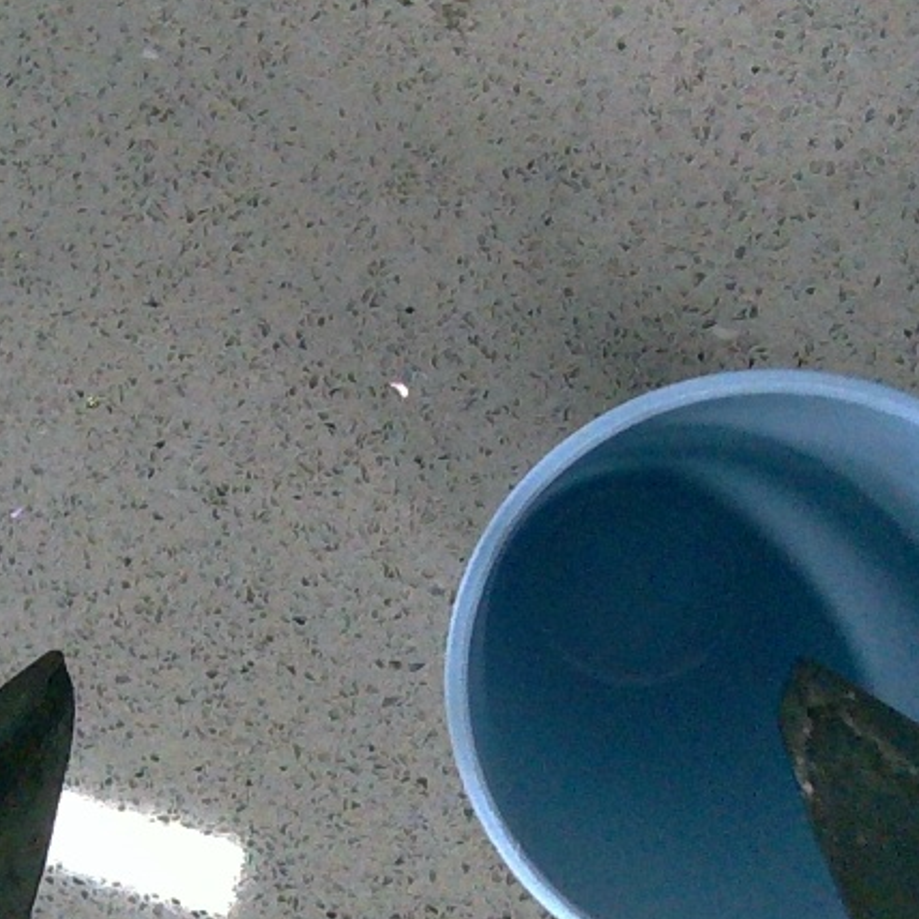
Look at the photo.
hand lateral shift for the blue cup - right: 8 centimeters
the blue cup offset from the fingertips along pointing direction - 9 centimeters
